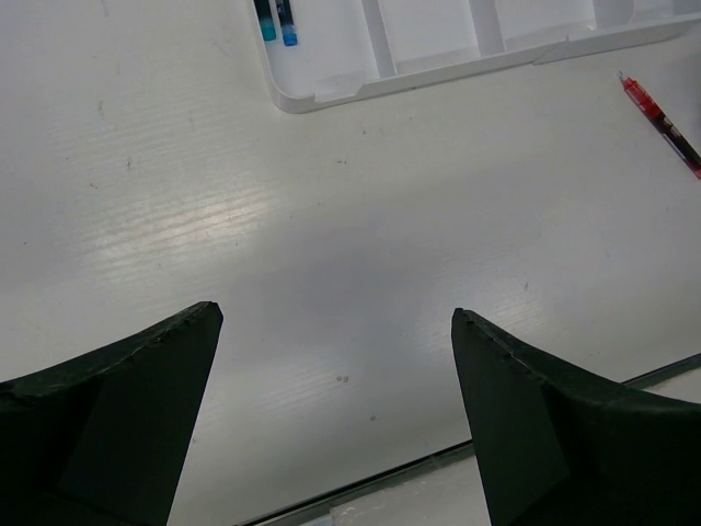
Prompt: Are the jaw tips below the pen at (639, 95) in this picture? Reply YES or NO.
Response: YES

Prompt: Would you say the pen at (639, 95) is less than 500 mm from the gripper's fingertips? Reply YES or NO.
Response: YES

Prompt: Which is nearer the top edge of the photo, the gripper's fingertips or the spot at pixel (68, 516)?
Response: the gripper's fingertips

